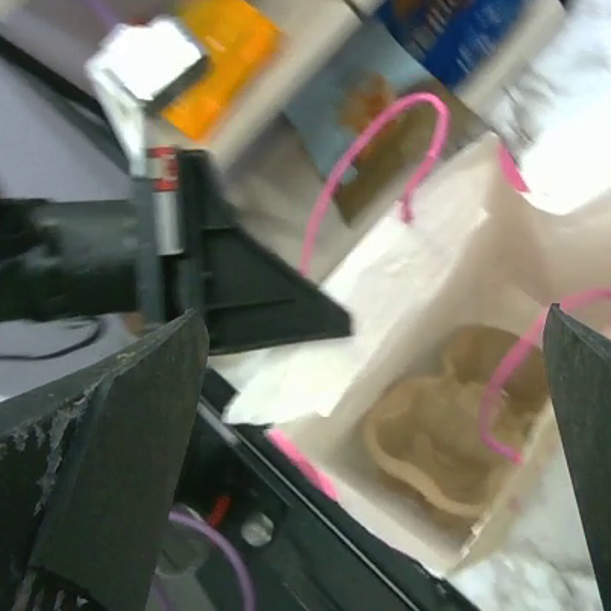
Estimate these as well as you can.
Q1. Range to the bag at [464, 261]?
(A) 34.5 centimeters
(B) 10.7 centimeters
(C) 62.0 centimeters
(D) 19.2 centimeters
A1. (A) 34.5 centimeters

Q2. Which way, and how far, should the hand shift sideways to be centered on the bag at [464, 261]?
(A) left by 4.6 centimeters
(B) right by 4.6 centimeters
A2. (B) right by 4.6 centimeters

